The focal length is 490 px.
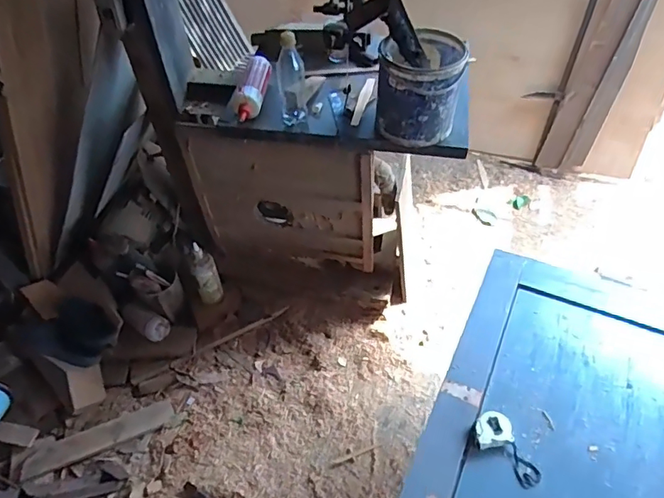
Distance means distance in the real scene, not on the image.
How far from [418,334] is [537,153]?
1.23 metres

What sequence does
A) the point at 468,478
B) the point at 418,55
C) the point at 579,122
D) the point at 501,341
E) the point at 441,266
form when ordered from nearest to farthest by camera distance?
the point at 468,478 → the point at 418,55 → the point at 501,341 → the point at 441,266 → the point at 579,122

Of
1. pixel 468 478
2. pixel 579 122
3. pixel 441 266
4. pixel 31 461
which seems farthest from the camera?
pixel 579 122

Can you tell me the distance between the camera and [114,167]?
1.52 m

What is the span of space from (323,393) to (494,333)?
662 millimetres

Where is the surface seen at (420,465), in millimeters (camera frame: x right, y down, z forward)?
(173, 427, 967)

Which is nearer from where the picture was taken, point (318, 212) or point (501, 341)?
point (501, 341)

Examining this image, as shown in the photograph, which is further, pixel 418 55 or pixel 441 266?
pixel 441 266

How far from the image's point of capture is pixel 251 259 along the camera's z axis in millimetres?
1804

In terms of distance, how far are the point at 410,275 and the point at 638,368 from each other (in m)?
0.94

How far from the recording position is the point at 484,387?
1.09 meters

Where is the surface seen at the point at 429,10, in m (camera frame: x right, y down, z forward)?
(0.421, -1.030, 2.116)

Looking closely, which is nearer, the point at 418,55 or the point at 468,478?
the point at 468,478

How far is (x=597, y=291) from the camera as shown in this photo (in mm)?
1306

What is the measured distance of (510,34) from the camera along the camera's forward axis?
220.0 cm

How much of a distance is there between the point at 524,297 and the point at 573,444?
375 mm

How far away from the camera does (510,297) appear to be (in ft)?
4.13

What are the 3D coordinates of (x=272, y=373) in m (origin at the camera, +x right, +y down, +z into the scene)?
(-0.206, 0.429, 1.661)

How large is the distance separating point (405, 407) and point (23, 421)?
123.6 cm

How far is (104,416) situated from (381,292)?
1031mm

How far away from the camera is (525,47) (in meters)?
2.23

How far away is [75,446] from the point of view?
1.51m

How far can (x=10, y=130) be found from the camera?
132.1 cm
